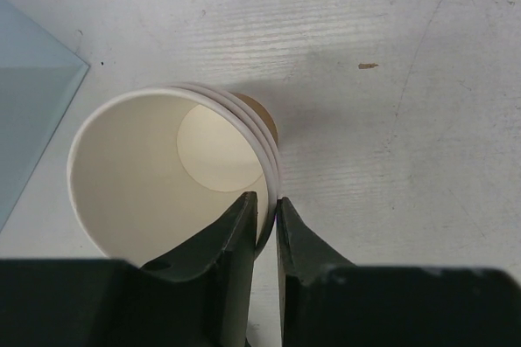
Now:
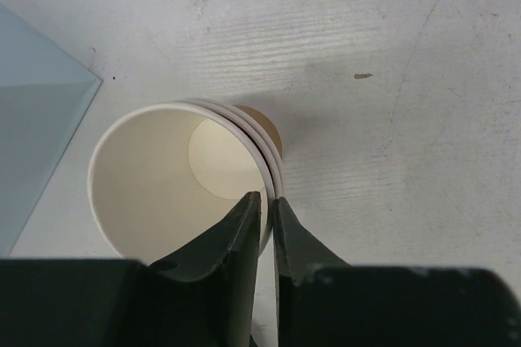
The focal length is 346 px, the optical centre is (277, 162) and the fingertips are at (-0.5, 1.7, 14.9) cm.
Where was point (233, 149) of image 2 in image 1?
[228, 140]
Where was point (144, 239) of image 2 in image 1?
[129, 238]
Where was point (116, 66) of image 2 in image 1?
[105, 51]
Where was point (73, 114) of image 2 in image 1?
[58, 102]
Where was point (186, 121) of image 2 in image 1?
[176, 108]
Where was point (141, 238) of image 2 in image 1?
[125, 238]
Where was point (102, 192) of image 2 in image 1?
[83, 185]
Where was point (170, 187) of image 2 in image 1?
[159, 181]
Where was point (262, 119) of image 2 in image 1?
[259, 109]
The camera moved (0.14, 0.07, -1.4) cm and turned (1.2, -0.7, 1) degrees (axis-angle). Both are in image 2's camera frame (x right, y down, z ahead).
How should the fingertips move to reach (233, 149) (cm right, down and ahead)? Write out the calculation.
Match in image 1: (228, 140)
Lens distortion: small
With the camera's turn undone = (228, 140) rotated by (-1.2, 0.7, -1) degrees = (232, 148)
Shift in x = 232 - 233 = -1 px, too small to triangulate
Depth by eye ~ 21.0 cm
Right of the camera = (x - centre x) * depth / focal length = (233 - 277) * 21.0 / 346 = -2.7 cm
Down from the camera = (y - centre y) * depth / focal length = (149 - 162) * 21.0 / 346 = -0.8 cm
Offset = (right, down, depth) - fingertips = (-2.7, -0.8, 21.0) - (-0.5, 1.7, 14.9) = (-2.2, -2.5, 6.1) cm
Between the fingers? no
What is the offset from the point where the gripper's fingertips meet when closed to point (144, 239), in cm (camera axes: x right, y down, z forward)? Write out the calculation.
Match in image 1: (129, 238)
Lens distortion: small
With the camera's turn undone = (129, 238) rotated by (-1.2, 0.7, -1) degrees = (135, 248)
Shift in x = 135 - 144 = -9 px, too small to triangulate
Depth by eye ~ 17.2 cm
Right of the camera = (x - centre x) * depth / focal length = (144 - 277) * 17.2 / 346 = -6.6 cm
Down from the camera = (y - centre y) * depth / focal length = (239 - 162) * 17.2 / 346 = 3.8 cm
Offset = (right, down, depth) - fingertips = (-6.6, 3.8, 17.2) - (-0.5, 1.7, 14.9) = (-6.1, 2.1, 2.3) cm
Between the fingers? no
